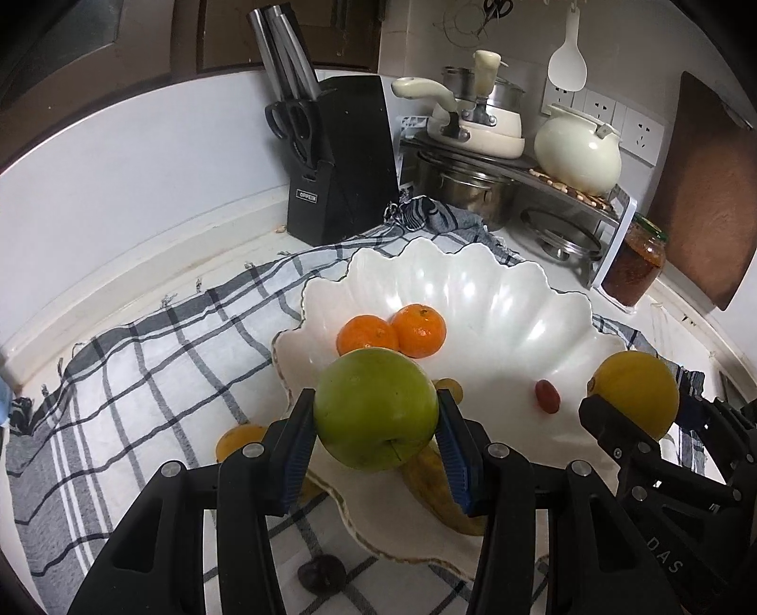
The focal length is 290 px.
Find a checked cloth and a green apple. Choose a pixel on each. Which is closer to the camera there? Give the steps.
Checked cloth: pixel (154, 389), depth: about 20.4 cm
Green apple: pixel (377, 404), depth: about 9.2 cm
Depths: 9.2 < 20.4
Answer: green apple
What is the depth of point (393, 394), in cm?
9.4
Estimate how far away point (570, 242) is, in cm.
36.5
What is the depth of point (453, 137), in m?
0.382
